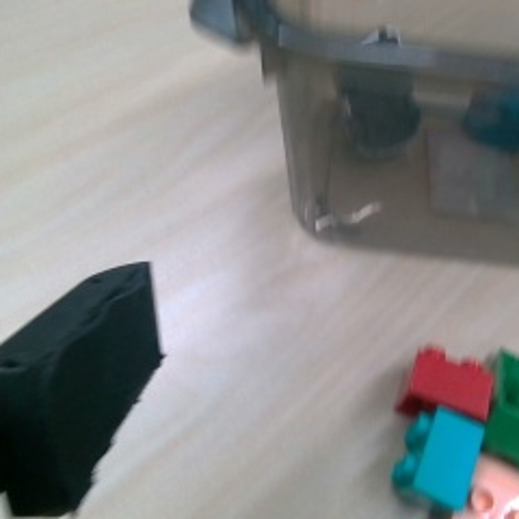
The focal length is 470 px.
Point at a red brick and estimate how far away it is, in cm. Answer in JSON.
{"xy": [448, 383], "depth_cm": 18.4}
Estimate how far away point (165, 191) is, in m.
0.264
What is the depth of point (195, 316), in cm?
22.5
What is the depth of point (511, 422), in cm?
17.5
